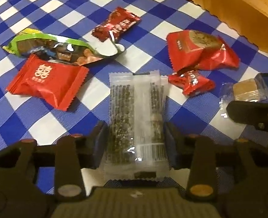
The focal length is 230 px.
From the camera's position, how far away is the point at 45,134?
0.612ft

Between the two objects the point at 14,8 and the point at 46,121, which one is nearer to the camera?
the point at 46,121

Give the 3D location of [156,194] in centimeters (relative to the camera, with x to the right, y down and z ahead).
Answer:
(0.7, 2.6, 6.4)

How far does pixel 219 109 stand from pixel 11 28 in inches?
11.17

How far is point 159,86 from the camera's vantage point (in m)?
0.170

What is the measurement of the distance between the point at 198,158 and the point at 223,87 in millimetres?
122

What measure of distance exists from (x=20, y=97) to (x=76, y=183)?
0.564 feet

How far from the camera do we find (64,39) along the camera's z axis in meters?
0.203

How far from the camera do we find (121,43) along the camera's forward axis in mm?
235

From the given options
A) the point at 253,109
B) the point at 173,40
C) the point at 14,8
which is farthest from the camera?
the point at 14,8

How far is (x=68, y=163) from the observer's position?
0.265ft

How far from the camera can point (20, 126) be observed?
19.2 centimetres

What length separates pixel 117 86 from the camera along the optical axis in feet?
0.574

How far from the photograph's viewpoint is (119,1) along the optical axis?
0.280m

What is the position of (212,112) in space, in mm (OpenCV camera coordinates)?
(67, 5, 185)

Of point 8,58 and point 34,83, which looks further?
point 8,58

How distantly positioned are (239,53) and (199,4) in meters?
0.089

